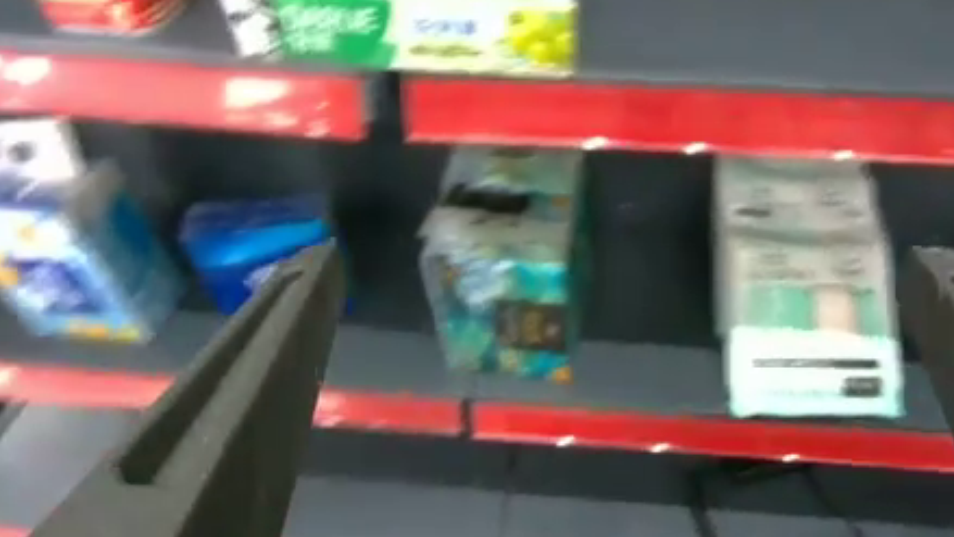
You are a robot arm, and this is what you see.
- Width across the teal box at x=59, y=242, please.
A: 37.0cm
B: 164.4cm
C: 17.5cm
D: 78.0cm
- C
